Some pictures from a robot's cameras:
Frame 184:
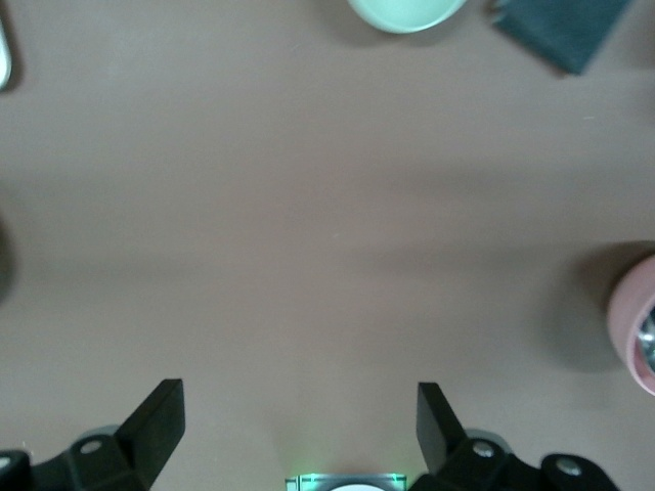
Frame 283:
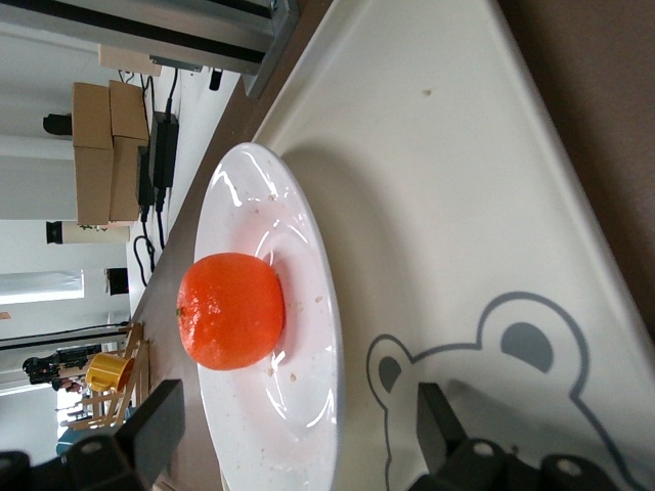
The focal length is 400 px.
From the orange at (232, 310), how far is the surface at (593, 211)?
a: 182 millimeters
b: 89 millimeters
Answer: a: 182 millimeters
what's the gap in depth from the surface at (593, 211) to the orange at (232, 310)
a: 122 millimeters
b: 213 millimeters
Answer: a: 122 millimeters
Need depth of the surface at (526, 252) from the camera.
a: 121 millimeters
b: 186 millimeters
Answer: a: 121 millimeters
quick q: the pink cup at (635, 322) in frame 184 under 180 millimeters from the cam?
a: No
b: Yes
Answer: a: No
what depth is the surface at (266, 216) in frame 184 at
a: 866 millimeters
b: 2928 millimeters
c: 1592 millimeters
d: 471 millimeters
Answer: d: 471 millimeters
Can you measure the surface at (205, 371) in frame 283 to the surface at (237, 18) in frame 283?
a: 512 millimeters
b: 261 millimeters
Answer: b: 261 millimeters
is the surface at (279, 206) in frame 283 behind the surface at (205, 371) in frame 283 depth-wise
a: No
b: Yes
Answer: a: No
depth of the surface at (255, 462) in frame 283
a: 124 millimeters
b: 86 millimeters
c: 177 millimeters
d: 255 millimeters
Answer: d: 255 millimeters
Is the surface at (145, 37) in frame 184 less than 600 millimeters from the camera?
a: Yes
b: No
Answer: a: Yes
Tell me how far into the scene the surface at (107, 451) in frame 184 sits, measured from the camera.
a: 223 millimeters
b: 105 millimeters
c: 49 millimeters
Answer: b: 105 millimeters
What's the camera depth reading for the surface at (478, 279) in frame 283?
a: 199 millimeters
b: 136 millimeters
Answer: b: 136 millimeters
